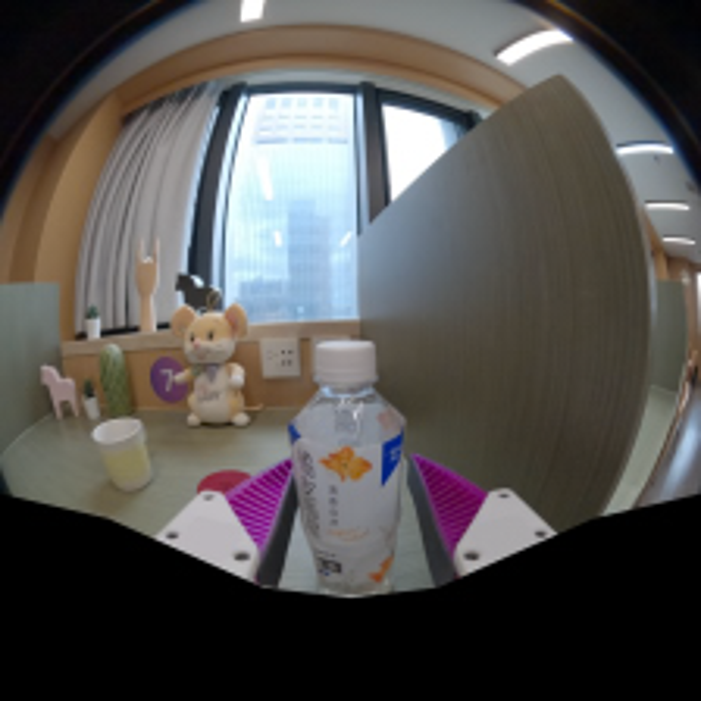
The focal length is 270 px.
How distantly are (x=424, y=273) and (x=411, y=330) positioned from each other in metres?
0.082

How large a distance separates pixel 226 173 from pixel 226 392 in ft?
3.729

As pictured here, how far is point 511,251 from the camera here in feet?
0.527

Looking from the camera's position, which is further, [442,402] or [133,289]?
[133,289]

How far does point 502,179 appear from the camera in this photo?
0.147 metres

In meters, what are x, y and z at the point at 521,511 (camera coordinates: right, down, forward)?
(0.064, 0.061, 0.074)

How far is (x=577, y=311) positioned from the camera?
0.367 feet

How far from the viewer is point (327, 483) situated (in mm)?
122

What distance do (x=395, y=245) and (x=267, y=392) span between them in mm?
453

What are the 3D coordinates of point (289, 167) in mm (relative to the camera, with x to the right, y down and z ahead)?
(-319, -938, 1156)

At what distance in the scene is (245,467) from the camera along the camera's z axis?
1.243ft

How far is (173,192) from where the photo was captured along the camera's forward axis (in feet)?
2.588

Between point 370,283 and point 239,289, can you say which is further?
point 239,289

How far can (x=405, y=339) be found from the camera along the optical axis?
38.2 centimetres

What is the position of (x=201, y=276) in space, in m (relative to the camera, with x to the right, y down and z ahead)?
(-0.640, -0.310, 1.018)

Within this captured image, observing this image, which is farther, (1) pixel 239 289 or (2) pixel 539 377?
(1) pixel 239 289

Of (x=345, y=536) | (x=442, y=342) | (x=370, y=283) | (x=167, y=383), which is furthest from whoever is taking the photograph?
(x=167, y=383)

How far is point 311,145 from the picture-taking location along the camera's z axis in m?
1.162

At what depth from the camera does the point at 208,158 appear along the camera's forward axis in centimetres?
92.9

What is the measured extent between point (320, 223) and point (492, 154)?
1.225m

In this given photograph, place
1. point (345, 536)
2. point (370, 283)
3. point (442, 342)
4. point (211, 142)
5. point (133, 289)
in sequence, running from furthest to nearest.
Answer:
1. point (211, 142)
2. point (133, 289)
3. point (370, 283)
4. point (442, 342)
5. point (345, 536)

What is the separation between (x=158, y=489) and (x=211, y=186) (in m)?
1.227

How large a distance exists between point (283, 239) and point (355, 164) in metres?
0.592
